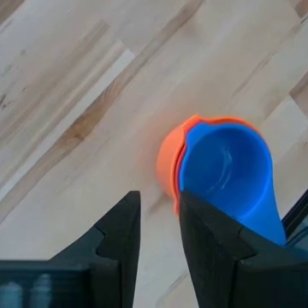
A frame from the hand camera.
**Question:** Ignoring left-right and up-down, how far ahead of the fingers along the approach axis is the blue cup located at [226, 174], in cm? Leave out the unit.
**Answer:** 13.2

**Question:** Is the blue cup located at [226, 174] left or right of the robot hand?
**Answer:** right

